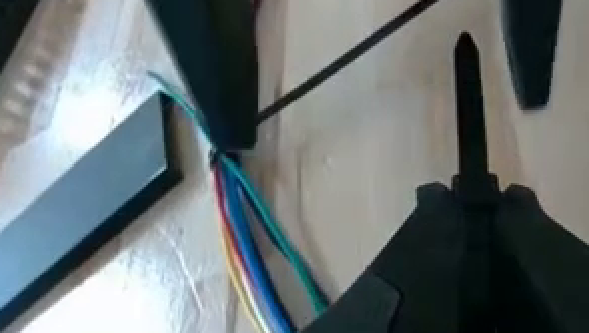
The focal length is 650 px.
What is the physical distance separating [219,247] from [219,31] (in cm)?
15.3

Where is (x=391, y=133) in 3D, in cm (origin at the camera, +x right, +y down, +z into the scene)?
(3.3, -1.1, 21.4)

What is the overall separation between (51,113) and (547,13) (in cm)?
35.9

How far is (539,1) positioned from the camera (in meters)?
0.093

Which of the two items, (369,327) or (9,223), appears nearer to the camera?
(369,327)

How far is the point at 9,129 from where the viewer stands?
438 millimetres

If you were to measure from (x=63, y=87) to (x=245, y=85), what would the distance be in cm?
32.7

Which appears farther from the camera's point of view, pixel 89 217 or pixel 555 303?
pixel 89 217

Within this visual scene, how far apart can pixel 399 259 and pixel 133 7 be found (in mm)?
353

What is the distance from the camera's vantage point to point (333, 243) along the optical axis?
0.696 feet

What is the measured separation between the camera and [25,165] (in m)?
0.396

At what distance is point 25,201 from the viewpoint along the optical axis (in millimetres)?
376

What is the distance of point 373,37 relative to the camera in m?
0.240

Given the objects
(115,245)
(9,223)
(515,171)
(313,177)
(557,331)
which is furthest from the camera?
(9,223)

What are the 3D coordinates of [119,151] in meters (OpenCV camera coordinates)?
(-0.077, -0.008, 0.311)

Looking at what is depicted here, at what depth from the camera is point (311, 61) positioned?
0.259m

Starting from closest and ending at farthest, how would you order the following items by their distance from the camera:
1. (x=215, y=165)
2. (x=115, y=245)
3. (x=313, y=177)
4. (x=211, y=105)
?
1. (x=211, y=105)
2. (x=313, y=177)
3. (x=215, y=165)
4. (x=115, y=245)

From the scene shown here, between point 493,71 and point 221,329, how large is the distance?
0.125 meters

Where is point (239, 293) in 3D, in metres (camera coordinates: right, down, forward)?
(-0.017, 0.043, 0.233)

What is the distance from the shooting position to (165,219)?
280mm

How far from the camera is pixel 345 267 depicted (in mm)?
205

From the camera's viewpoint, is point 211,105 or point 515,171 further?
point 515,171

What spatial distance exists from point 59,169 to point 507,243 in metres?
0.322
